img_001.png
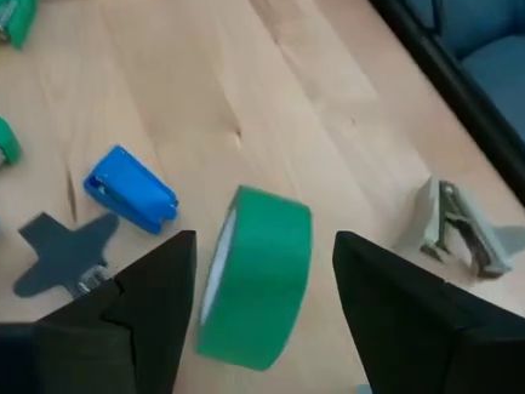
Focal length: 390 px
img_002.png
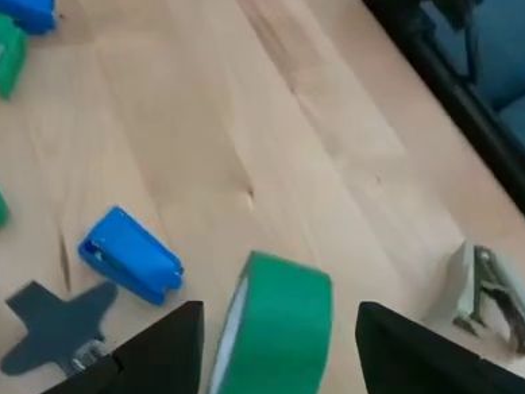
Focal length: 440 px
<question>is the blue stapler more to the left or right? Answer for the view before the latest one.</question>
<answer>left</answer>
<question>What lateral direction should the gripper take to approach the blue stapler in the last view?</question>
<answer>left</answer>
